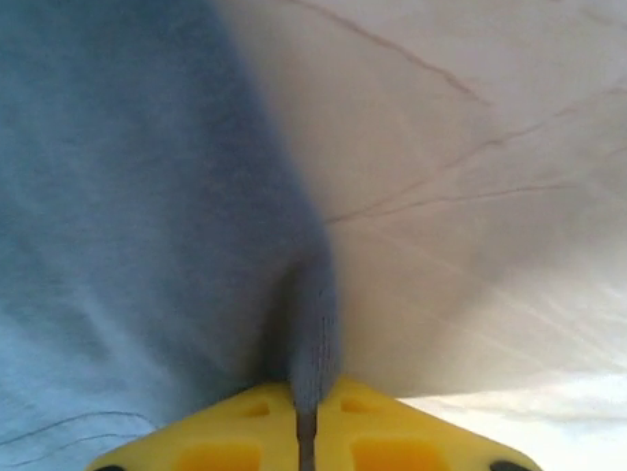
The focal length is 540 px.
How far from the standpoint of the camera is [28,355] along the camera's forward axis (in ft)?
0.284

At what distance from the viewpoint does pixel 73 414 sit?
0.100m

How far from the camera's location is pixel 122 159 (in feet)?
0.194

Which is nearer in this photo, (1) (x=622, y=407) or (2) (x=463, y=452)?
(2) (x=463, y=452)

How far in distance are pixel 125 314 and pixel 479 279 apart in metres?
0.050

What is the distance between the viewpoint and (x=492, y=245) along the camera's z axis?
0.066 m

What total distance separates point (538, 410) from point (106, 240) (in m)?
0.075

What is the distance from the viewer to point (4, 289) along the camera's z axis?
0.250 feet

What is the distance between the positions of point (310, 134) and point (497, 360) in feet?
0.162

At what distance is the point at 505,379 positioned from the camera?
0.088 metres

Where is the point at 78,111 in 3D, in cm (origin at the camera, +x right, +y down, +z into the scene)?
(-2.5, -1.3, 5.5)

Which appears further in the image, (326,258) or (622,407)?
(622,407)

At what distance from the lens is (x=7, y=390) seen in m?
0.095

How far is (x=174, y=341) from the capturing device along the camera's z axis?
0.268 feet

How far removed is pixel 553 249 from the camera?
0.215 feet

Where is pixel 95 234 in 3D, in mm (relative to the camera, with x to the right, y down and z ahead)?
(-28, 0, 67)

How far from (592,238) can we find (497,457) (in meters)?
0.028

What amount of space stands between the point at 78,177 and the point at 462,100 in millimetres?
43

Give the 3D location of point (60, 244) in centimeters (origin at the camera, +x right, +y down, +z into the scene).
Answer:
(-3.3, 0.1, 6.9)
